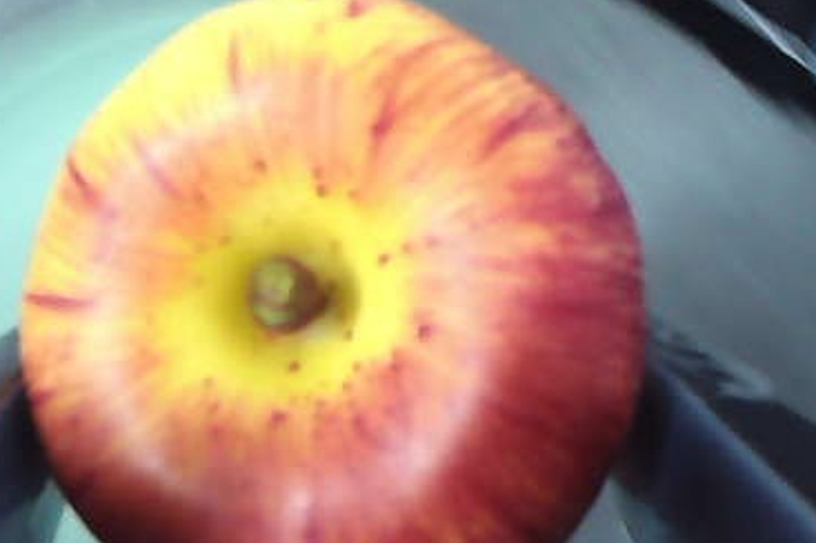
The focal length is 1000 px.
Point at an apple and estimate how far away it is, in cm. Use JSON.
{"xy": [332, 334], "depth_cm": 10.9}
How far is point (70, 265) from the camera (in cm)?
11.4
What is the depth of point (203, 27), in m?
0.12
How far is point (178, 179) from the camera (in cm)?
11.2
